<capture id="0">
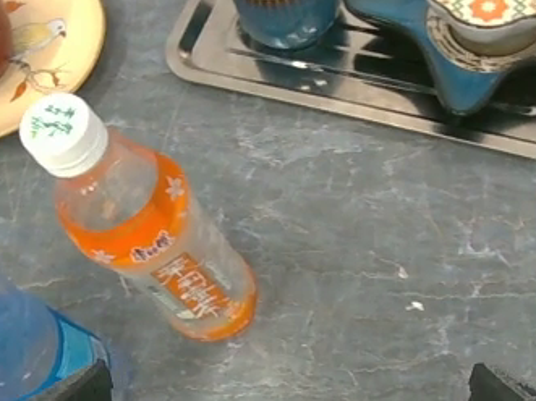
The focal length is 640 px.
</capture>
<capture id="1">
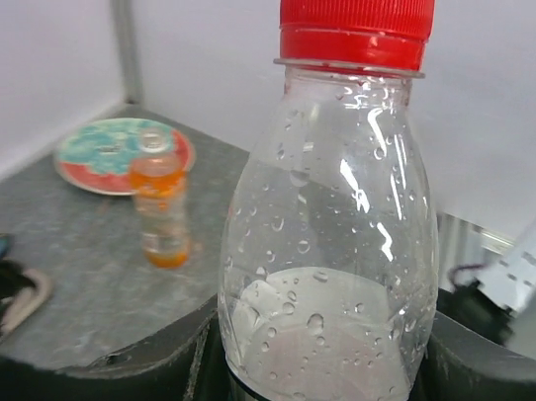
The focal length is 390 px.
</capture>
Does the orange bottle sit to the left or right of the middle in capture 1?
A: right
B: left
B
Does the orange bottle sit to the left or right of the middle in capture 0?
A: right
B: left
B
